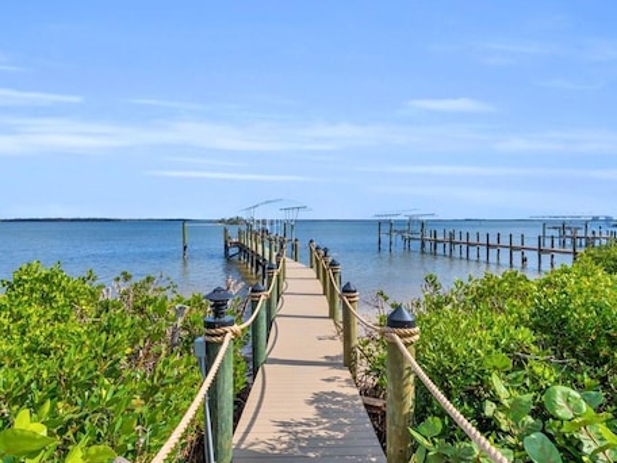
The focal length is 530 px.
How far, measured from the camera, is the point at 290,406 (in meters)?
5.11

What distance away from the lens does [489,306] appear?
240 inches

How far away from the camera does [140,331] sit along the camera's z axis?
4.89 meters

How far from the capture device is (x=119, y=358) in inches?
149

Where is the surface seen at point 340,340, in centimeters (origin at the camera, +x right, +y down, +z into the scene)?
(48, 166, 802)

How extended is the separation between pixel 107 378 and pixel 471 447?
2.22 m

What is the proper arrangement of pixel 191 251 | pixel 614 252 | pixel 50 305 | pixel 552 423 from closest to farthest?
pixel 552 423
pixel 50 305
pixel 614 252
pixel 191 251

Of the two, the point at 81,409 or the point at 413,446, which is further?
the point at 413,446

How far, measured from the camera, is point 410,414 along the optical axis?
343cm

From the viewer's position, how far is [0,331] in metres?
4.06

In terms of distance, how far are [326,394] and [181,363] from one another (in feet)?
6.55

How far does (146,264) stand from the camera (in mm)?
38870

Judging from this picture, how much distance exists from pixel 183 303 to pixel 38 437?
17.1 ft

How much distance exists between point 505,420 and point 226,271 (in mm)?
32226

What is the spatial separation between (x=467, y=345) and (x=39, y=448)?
2.85m

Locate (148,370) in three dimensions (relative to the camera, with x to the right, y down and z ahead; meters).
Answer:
(-1.55, 1.34, 5.06)

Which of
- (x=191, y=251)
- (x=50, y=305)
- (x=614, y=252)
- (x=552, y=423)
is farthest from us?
(x=191, y=251)

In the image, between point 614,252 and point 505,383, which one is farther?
point 614,252

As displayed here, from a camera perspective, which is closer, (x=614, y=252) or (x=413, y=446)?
(x=413, y=446)

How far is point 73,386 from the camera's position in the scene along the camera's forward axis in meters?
3.05

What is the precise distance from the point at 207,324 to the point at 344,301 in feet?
9.54

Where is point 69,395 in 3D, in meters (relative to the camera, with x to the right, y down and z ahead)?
(-1.35, 0.93, 2.97)

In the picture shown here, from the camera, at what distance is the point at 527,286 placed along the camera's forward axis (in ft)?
19.8
